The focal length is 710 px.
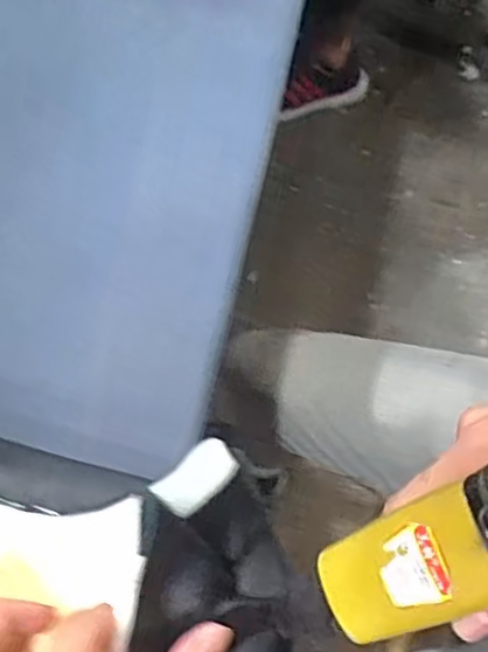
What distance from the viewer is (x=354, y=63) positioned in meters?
1.437

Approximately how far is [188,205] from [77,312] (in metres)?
0.104

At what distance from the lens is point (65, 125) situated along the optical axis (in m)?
0.526

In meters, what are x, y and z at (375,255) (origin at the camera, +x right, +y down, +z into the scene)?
(0.245, -0.127, 1.358)

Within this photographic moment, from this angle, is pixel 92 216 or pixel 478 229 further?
pixel 478 229

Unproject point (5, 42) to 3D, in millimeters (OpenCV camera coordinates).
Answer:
(-173, -202, 559)

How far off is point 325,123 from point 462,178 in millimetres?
284

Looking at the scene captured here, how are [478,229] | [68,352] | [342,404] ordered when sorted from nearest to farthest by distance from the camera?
[68,352]
[342,404]
[478,229]

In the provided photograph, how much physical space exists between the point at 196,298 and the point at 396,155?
1.060 meters

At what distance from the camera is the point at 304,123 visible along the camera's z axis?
144.5cm

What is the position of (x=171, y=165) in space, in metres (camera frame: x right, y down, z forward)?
(-0.049, -0.106, 0.505)

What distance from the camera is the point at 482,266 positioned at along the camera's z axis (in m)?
1.346

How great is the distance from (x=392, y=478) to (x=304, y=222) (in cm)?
86.8

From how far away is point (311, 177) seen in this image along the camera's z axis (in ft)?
4.584

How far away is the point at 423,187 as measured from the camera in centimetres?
140.0

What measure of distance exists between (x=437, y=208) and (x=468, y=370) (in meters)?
0.901

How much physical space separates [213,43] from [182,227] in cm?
14.1

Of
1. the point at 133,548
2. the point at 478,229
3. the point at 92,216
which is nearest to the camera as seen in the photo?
the point at 133,548

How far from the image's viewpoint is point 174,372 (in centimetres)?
43.8

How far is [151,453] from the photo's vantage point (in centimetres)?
40.3

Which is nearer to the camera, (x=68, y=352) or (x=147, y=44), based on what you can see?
(x=68, y=352)

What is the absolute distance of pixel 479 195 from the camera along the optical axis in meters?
1.392

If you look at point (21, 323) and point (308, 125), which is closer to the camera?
point (21, 323)
